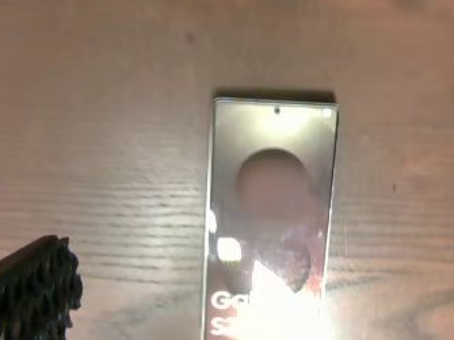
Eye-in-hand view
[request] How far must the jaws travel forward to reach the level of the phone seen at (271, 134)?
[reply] ~0.162 meters.
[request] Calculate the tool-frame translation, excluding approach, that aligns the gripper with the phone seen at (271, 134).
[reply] Left 0.009 meters, down 0.059 meters.
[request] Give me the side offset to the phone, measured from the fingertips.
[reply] Left 0.009 meters.
